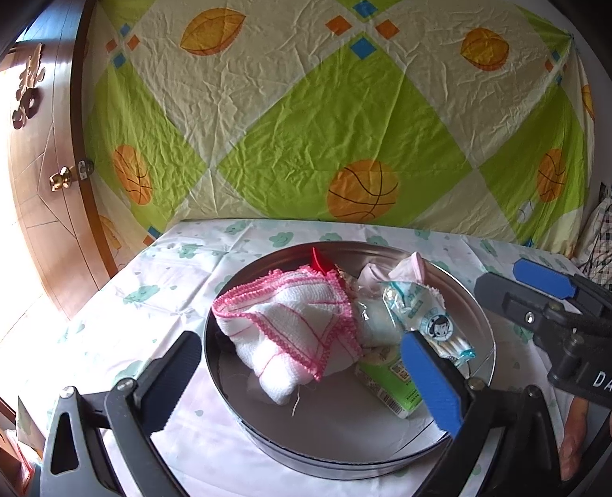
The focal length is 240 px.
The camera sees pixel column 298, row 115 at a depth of 400 millimetres.
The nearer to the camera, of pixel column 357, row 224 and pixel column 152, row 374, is pixel column 152, row 374.
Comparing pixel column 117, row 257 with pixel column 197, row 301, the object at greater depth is pixel column 117, row 257.
